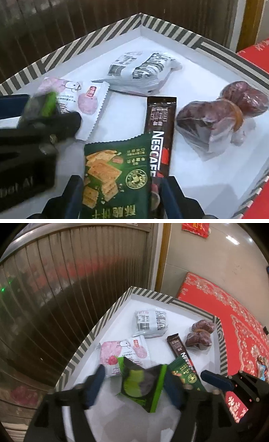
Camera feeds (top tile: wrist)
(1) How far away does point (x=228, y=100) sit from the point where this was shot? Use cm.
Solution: 14 cm
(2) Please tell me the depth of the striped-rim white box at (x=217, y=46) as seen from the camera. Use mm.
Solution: 193 mm
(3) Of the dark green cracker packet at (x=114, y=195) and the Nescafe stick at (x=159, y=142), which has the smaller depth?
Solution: the dark green cracker packet
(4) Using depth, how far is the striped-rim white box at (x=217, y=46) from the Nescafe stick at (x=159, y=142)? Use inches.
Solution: 5 in
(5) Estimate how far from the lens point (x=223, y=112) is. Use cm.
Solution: 13 cm
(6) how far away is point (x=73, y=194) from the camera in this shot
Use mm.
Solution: 89 mm
